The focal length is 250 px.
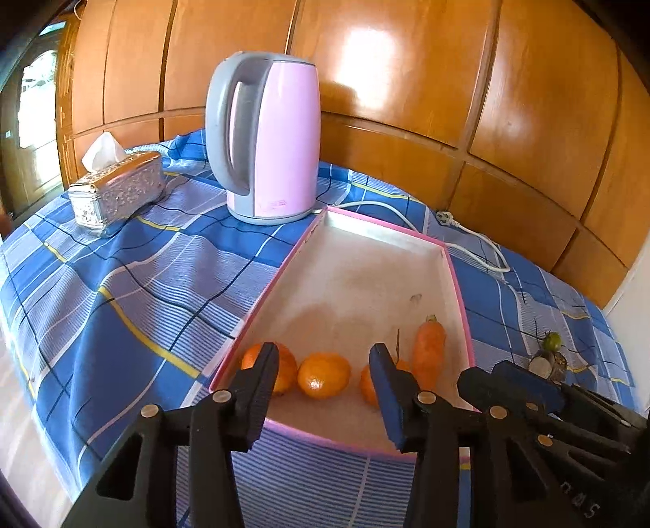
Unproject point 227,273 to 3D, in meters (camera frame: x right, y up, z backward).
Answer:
(-0.104, 0.010, -0.258)

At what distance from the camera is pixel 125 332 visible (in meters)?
0.164

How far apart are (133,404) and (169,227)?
10.54 inches

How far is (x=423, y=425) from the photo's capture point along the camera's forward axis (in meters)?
0.064

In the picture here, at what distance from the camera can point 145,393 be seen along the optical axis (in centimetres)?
13.9

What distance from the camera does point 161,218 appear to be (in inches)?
13.19

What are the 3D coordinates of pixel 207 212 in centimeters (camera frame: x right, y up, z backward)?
(-18.0, 10.9, -34.9)

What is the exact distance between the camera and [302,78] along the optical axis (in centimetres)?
23.0

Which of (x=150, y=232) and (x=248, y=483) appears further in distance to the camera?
(x=150, y=232)

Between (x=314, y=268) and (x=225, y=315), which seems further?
(x=314, y=268)

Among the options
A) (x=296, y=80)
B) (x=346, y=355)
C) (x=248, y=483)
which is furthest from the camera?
(x=296, y=80)

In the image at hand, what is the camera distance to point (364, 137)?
43.1cm

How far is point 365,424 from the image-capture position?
158 millimetres

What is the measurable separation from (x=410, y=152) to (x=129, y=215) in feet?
1.735

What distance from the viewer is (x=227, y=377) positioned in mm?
147

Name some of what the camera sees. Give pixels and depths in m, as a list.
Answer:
- pink kettle (272, 137): 0.263 m

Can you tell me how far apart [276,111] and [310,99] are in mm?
51

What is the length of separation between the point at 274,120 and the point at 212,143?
0.082 metres
